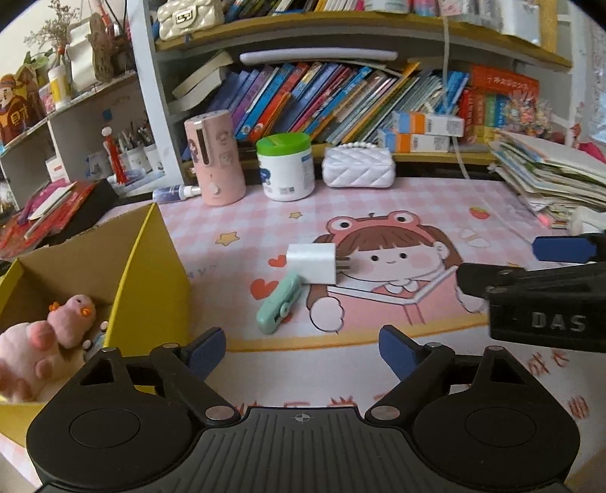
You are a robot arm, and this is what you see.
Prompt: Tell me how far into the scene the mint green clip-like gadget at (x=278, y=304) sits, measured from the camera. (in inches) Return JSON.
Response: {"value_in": 10.8}

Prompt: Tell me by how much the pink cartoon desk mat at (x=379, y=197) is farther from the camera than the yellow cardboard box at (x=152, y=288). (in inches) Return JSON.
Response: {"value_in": 10.1}

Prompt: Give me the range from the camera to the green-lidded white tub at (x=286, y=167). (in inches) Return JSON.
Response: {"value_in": 17.3}

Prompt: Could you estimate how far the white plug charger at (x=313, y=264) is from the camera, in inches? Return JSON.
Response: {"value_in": 11.8}

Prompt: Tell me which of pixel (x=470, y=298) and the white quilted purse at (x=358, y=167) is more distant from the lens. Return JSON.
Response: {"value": "white quilted purse at (x=358, y=167)"}

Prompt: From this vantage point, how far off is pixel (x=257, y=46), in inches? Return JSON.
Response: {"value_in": 18.7}

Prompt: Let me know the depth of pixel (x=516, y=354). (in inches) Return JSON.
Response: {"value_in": 8.4}

